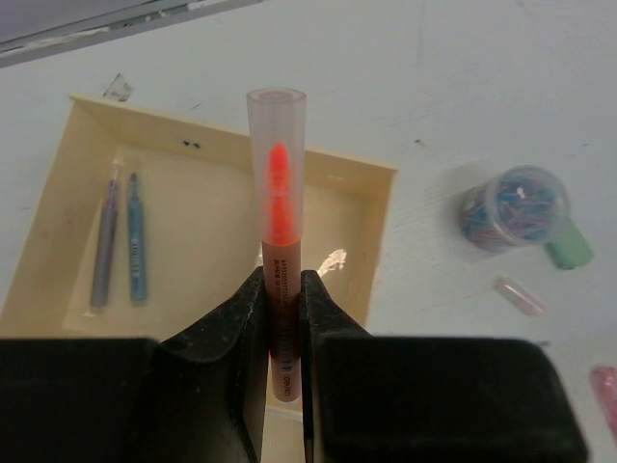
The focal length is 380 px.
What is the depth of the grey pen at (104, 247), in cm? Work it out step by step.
True size ≈ 11.2 cm
Edge pixels: (97, 311), (114, 171)
Size in pixels = √((114 - 97)² + (311 - 171)²) = 141 px
Distance = focal length · true size / size in pixels = 380 · 11.2 / 141 = 30.2 cm
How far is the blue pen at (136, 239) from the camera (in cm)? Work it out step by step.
True size ≈ 10.3 cm
Edge pixels: (133, 173), (139, 302)
Size in pixels = √((139 - 133)² + (302 - 173)²) = 129 px
Distance = focal length · true size / size in pixels = 380 · 10.3 / 129 = 30.3 cm
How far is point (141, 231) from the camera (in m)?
0.297
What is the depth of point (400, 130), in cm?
33.0
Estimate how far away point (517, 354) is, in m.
0.033
